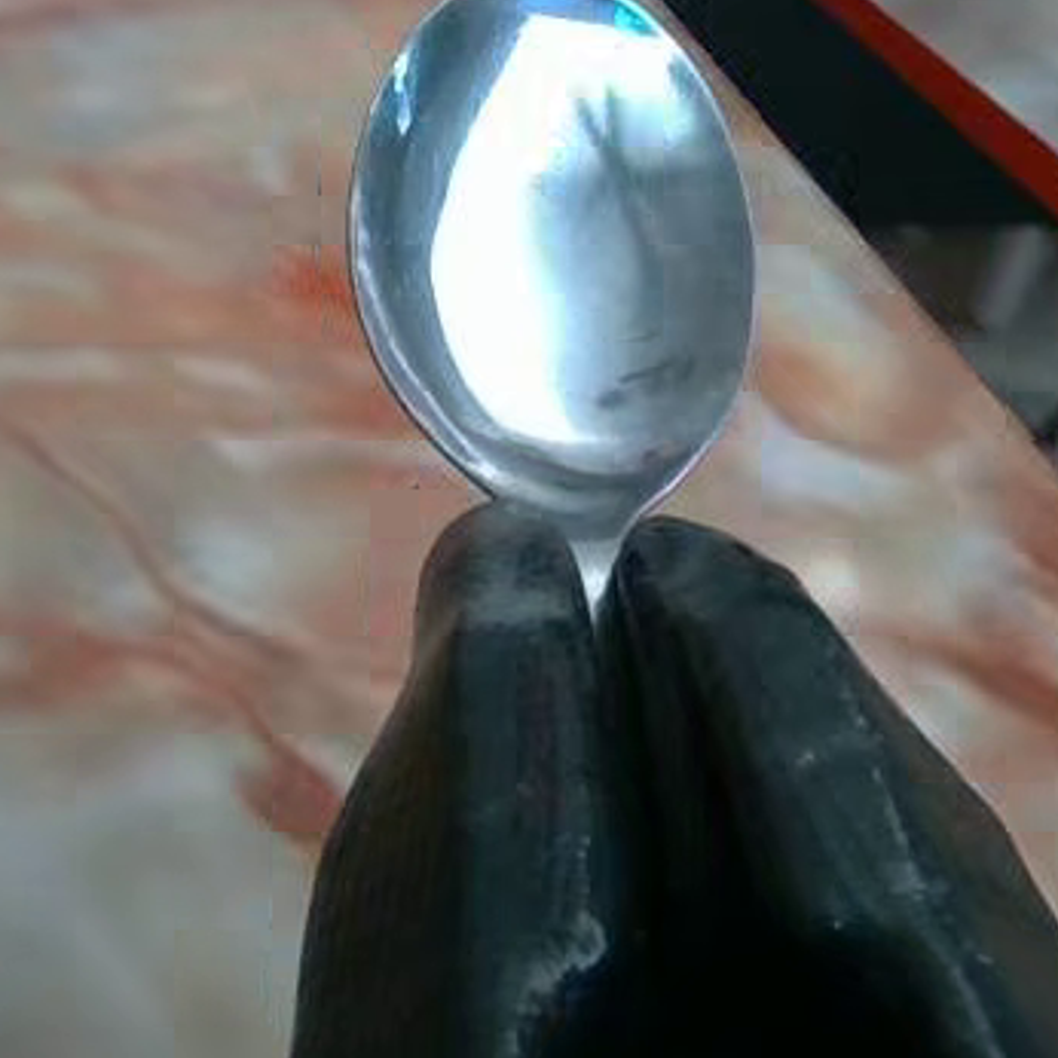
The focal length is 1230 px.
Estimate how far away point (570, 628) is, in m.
0.08
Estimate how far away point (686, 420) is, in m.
0.12
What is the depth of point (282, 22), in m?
0.38
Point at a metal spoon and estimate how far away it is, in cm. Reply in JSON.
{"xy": [558, 240], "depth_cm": 11.8}
